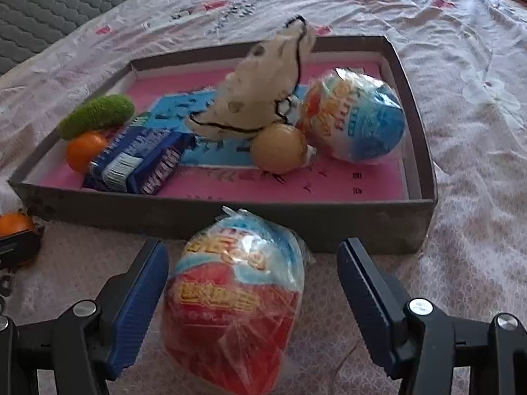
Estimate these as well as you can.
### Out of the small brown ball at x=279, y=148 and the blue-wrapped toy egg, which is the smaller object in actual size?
The small brown ball.

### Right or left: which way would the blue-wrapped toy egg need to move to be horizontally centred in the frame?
Left.

